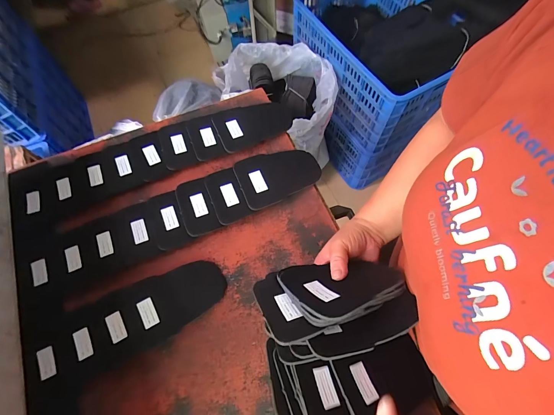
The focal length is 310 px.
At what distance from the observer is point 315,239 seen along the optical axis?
494 millimetres

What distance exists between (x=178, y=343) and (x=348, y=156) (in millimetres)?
1054

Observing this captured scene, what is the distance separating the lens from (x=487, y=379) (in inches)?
8.60

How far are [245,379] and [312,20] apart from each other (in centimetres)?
109.2

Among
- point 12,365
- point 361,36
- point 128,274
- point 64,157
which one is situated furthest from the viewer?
point 361,36

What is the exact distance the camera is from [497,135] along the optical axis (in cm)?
24.3

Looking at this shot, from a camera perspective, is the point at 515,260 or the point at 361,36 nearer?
the point at 515,260

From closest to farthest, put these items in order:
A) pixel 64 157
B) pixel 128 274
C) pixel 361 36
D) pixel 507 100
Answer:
pixel 507 100 → pixel 128 274 → pixel 64 157 → pixel 361 36

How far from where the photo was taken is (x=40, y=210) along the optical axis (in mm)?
517

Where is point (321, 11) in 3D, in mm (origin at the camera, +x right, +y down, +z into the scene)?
(172, -764, 1194)

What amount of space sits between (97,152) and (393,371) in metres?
0.590

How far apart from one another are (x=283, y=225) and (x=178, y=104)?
91.2cm

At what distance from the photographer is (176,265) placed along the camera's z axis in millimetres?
469

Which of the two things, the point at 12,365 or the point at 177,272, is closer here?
the point at 12,365

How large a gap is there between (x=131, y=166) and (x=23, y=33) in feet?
3.845

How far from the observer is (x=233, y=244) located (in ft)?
1.615

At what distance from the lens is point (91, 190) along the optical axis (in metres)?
0.526

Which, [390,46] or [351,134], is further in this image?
[351,134]

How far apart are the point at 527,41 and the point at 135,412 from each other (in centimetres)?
56.7

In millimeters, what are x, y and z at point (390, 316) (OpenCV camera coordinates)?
(122, 118, 329)

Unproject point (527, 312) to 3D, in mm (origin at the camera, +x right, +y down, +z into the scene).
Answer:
(160, 68, 196)

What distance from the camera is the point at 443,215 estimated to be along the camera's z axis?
0.267 metres

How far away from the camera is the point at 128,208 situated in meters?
0.504
